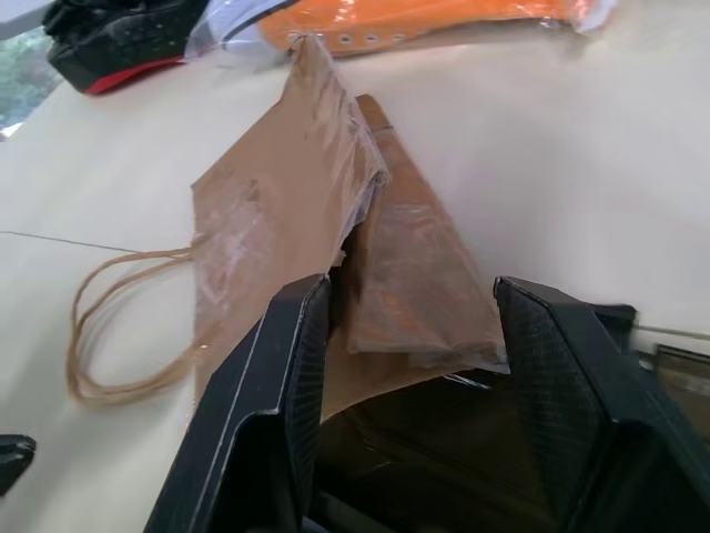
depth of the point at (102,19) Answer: 449 mm
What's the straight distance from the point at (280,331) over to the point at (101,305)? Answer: 257 mm
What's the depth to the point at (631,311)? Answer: 147 mm
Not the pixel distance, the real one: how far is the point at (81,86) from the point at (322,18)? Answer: 365 mm
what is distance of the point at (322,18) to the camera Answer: 291 mm
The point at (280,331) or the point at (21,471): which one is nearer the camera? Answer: the point at (280,331)
